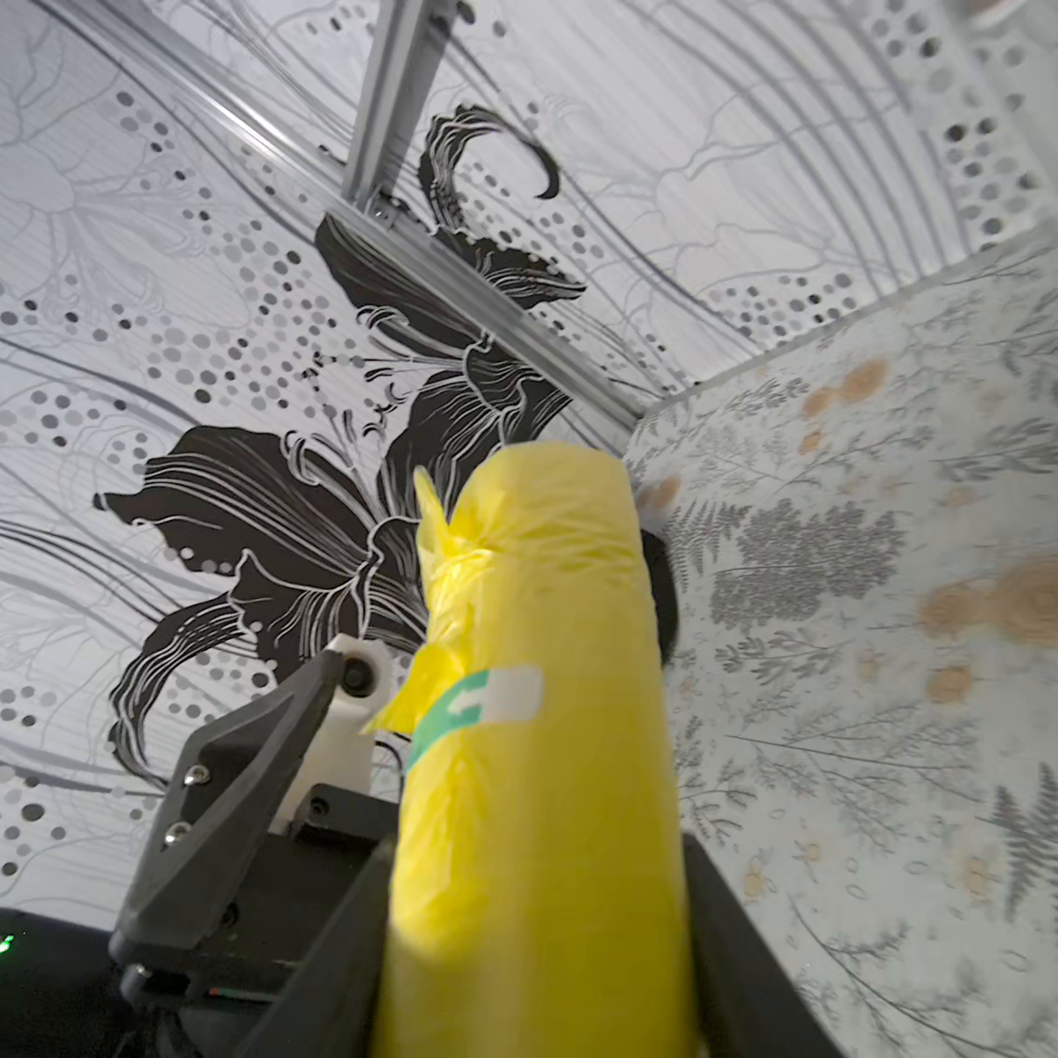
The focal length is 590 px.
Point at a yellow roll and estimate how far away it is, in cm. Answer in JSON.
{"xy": [538, 901], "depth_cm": 7.1}
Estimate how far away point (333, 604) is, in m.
0.657
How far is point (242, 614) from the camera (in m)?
0.617
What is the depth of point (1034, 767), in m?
0.251
